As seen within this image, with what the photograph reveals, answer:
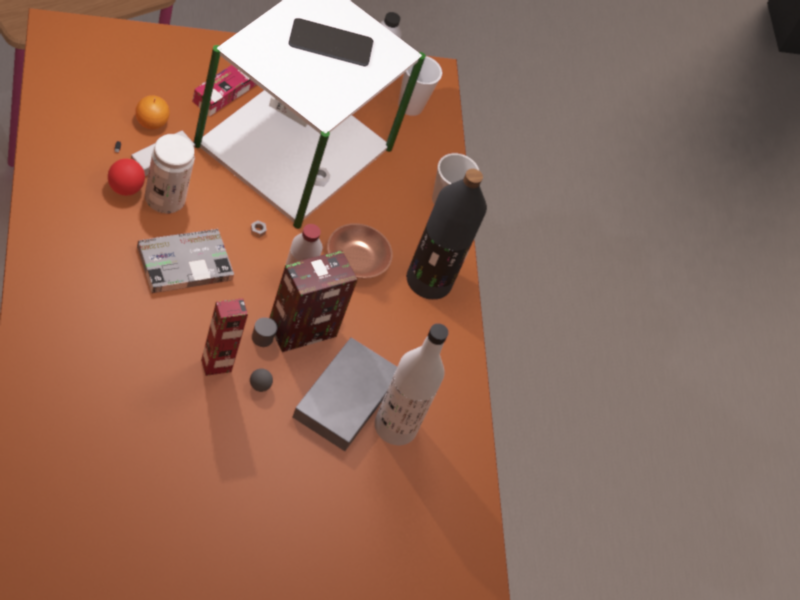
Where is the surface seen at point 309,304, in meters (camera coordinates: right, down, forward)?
(-0.151, 0.008, 2.805)

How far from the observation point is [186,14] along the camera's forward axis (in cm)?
457.4

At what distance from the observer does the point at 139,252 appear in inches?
116.12

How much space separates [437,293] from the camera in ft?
9.948

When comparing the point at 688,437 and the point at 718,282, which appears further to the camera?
the point at 718,282

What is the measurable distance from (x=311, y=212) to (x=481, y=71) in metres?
1.736

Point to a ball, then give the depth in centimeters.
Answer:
[126, 177], 296.8 centimeters

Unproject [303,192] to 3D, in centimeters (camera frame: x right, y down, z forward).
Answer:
(-17.2, -19.1, 298.6)

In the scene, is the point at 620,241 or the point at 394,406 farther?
the point at 620,241

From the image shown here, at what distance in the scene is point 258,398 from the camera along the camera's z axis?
284.5 cm

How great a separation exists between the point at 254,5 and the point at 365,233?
5.763 ft

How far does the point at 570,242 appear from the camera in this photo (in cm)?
443.5

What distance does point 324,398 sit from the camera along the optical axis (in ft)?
9.304

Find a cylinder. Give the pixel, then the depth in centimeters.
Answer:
(264, 332), 287.9 centimeters

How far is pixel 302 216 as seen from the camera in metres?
3.036

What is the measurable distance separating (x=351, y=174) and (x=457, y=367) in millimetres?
442

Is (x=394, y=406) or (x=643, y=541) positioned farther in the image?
(x=643, y=541)

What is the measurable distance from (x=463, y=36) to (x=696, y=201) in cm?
81.0

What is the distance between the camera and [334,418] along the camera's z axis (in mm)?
2818
